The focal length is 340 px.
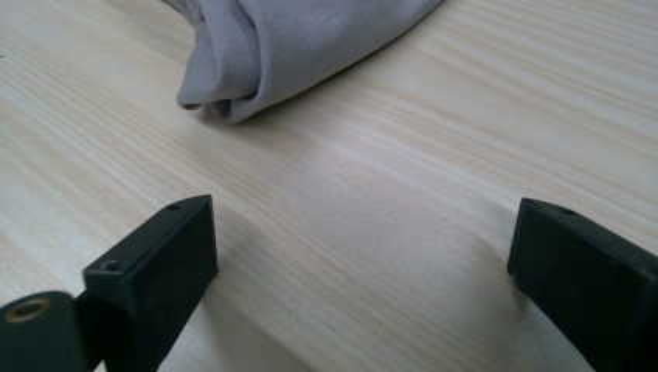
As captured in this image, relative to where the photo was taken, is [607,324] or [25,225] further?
[25,225]

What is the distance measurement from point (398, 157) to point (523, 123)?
53 millimetres

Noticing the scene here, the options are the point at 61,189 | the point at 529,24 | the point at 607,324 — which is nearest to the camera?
the point at 607,324

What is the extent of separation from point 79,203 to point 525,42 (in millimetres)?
190

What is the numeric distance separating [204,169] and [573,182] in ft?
0.429

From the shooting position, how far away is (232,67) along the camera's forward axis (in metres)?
0.096

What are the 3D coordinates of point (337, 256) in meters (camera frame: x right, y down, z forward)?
(0.003, 0.022, 0.105)

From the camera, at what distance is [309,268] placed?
0.103m

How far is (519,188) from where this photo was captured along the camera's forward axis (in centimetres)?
11.7

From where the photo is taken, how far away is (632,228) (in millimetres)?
111

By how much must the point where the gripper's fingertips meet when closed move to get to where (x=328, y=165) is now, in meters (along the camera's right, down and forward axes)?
(-0.009, -0.016, 0.008)

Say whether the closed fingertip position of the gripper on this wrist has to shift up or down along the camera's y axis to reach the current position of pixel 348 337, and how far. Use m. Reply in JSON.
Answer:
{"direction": "down", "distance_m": 0.034}

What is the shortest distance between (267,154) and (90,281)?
74 millimetres

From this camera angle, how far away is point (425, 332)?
0.314ft

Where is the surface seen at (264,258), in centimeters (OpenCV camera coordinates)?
(-2.0, 2.2, 10.5)

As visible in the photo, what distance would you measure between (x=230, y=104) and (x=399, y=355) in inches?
3.87

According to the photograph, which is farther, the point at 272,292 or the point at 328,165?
the point at 328,165

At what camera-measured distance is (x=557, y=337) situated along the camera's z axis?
3.76 inches

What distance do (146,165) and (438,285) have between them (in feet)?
0.349

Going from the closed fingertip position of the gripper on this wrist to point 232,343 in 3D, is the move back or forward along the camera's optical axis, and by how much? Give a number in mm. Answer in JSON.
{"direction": "back", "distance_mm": 18}

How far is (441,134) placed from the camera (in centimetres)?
12.7

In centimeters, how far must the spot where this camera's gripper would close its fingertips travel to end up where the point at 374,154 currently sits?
2.4

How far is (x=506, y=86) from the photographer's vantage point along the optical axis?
138mm

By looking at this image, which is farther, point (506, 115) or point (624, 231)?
point (506, 115)

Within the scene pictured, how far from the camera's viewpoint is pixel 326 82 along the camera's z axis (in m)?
0.138

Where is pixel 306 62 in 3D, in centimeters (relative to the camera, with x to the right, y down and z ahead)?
(-0.7, -4.0, 10.9)

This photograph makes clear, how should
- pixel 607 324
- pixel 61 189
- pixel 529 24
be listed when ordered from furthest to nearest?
1. pixel 529 24
2. pixel 61 189
3. pixel 607 324
